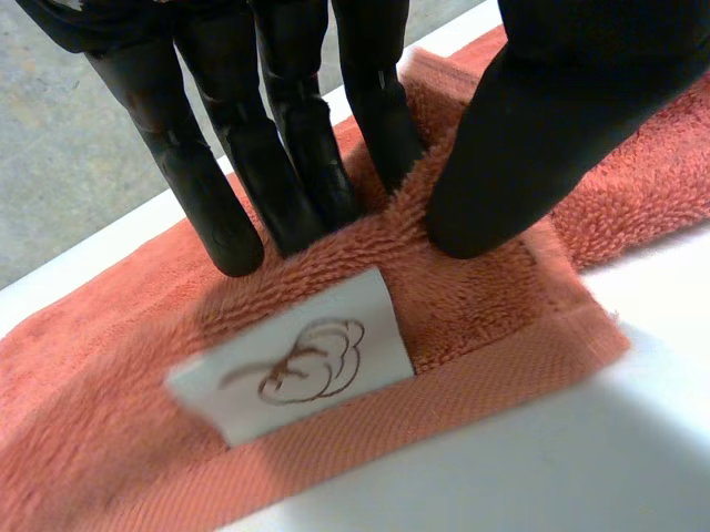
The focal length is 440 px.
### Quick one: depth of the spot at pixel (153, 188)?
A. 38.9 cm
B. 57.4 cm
B

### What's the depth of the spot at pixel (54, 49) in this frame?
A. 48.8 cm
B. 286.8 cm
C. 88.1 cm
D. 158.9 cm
A

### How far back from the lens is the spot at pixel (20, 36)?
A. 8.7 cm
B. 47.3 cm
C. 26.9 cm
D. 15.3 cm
B

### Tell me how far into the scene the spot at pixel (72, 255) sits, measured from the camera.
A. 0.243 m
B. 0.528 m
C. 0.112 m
B

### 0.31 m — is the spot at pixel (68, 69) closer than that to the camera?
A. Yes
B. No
B

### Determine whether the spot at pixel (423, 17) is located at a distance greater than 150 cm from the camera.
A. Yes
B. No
B

